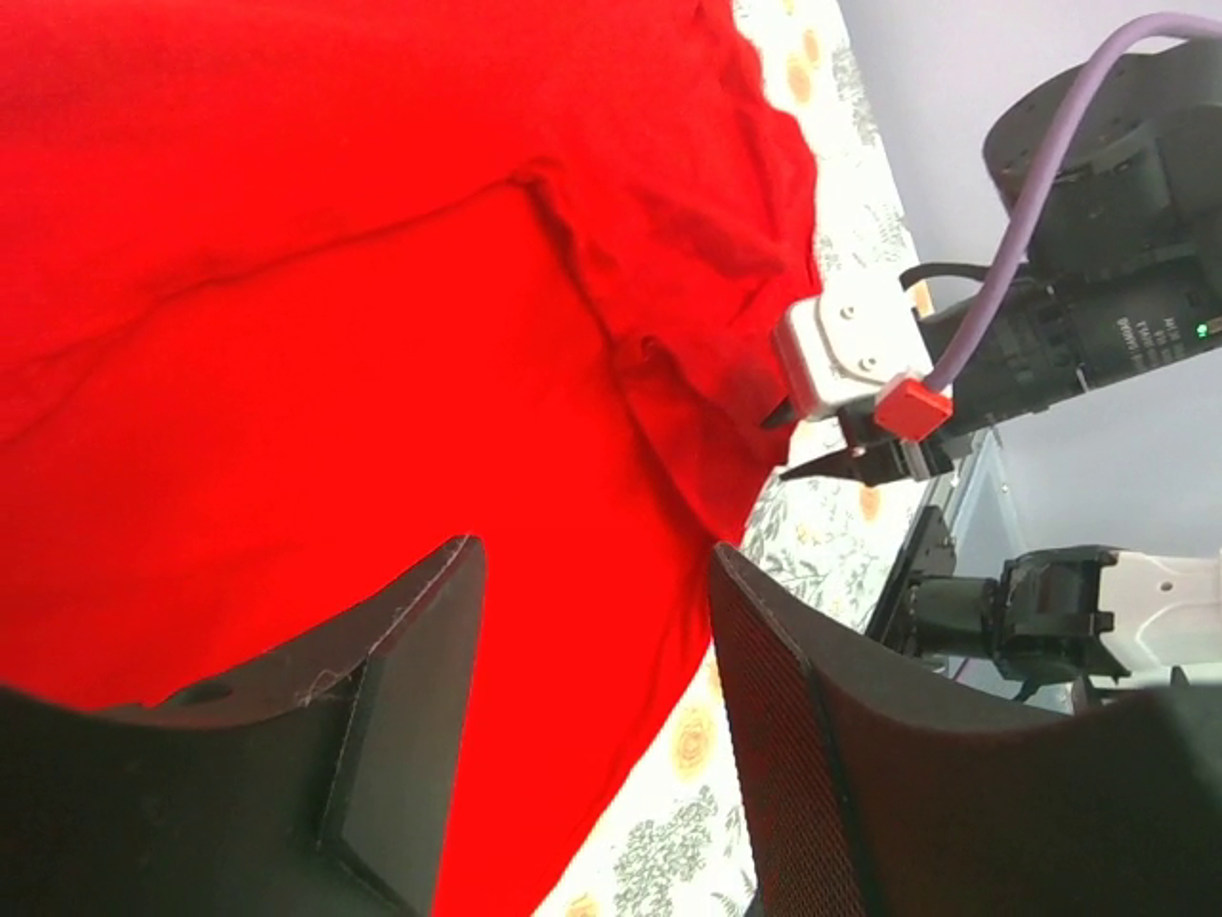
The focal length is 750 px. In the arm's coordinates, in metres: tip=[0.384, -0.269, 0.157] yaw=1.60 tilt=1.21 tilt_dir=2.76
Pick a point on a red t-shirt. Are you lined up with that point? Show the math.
Red t-shirt: pixel (379, 277)
Where the gripper would land if it went straight down: (287, 564)
Gap right in the picture ~ 0.024 m
Gap up in the picture ~ 0.103 m
Picture right, in the arm's axes = (cos(yaw), sin(yaw)) = (cos(1.60), sin(1.60)) = (-0.029, 1.000)
Picture up, in the arm's axes = (-sin(yaw), cos(yaw)) = (-1.000, -0.029)
Move = gap right * picture right + gap up * picture up = 0.024 * (-0.029, 1.000) + 0.103 * (-1.000, -0.029) = (-0.104, 0.021) m
Goal = tip + move = (0.384, -0.269) + (-0.104, 0.021) = (0.280, -0.248) m
Distance to move = sqrt((-0.104)**2 + 0.021**2) = 0.106 m
Lined up (within 0.02 m)? 0.106 >= 0.02, so no
